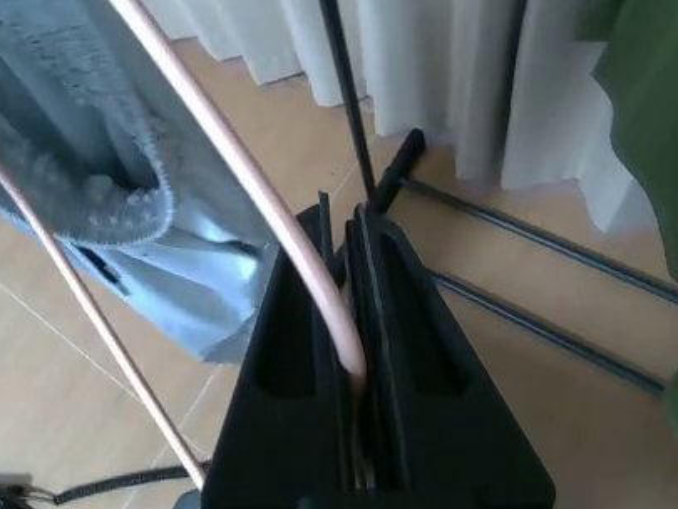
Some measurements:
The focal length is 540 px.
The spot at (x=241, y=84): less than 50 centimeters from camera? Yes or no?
no
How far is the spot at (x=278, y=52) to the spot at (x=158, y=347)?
68.5 centimeters
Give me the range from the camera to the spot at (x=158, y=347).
114.1 centimeters
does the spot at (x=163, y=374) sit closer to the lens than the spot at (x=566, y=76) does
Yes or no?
no
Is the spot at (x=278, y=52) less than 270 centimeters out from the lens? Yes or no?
yes
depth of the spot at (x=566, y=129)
92.7 centimeters
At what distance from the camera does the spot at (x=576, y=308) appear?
101.5 centimeters
